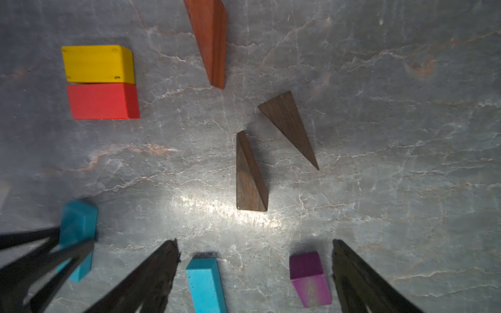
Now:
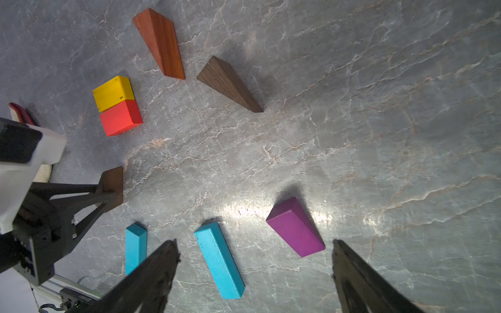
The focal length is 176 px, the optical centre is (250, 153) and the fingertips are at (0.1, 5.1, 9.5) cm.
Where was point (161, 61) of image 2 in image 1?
[212, 64]
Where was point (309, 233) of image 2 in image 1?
[325, 293]
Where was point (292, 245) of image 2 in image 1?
[304, 299]
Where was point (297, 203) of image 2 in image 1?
[318, 259]
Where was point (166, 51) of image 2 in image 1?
[217, 52]
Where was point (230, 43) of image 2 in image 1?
[296, 73]
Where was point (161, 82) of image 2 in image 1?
[186, 78]
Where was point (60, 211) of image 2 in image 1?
out of view
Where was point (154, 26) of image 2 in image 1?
[214, 15]
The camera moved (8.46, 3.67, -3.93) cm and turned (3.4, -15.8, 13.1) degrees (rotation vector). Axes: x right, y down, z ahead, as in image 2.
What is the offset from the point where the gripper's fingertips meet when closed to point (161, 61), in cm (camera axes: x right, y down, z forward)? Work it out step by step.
Match in image 1: (212, 64)
Lens distortion: small
Without the rotation = (212, 64) rotated by (-3.4, 15.8, -13.1) degrees = (244, 84)
Shift in x = 244 - 161 = 83 px
Pixels from centre = 244 - 250 = -6 px
Depth = (focal length · move right - pixels from centre · move ahead) / shift = (176 · 8.46 - (-6) · (-3.93)) / 83 = (1488.96 - 23.58) / 83 = 1465.38 / 83 = 17.7 cm
Right of the camera ≈ -9.0 cm
Down from the camera ≈ -8.6 cm
From the fingertips = (right, down, depth) - fingertips = (-9.0, -8.6, 17.7) - (0.1, 5.1, 9.5) = (-9.1, -13.7, 8.2) cm
If I closed now, would that point be between the fingertips? no
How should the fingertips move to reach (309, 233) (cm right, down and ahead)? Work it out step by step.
Match in image 1: (325, 293)
Lens distortion: small
Without the rotation = (325, 293) rotated by (-3.4, 15.8, -13.1) degrees = (442, 312)
Shift in x = 442 - 309 = 133 px
Pixels from centre = 442 - 250 = 192 px
Depth = (focal length · move right - pixels from centre · move ahead) / shift = (176 · 8.46 - 192 · (-3.93)) / 133 = (1488.96 - (-754.56)) / 133 = 2243.52 / 133 = 16.9 cm
Right of the camera ≈ 5.6 cm
Down from the camera ≈ 7.2 cm
From the fingertips = (right, down, depth) - fingertips = (5.6, 7.2, 16.9) - (0.1, 5.1, 9.5) = (5.5, 2.1, 7.4) cm
If I closed now, would that point be between the fingertips? no
